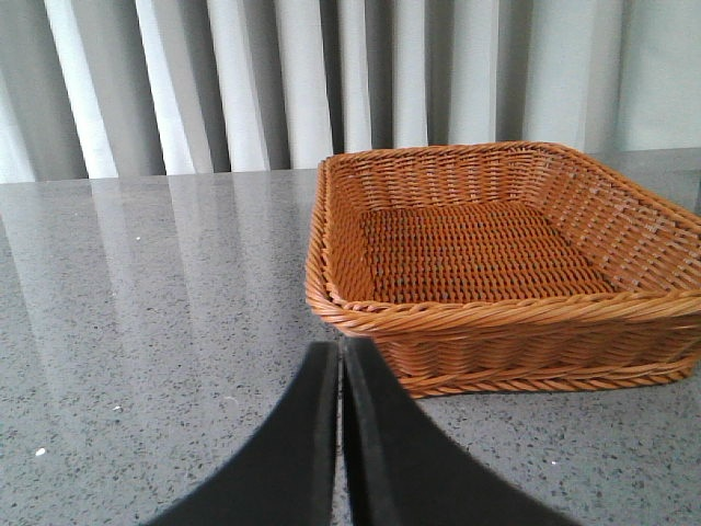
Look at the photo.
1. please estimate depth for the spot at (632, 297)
26.8cm
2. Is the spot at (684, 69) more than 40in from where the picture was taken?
Nope
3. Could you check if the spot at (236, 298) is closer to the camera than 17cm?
Nope
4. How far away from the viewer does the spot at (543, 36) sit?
71.8cm
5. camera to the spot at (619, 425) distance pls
27.5cm
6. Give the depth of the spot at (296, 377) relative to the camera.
9.5cm
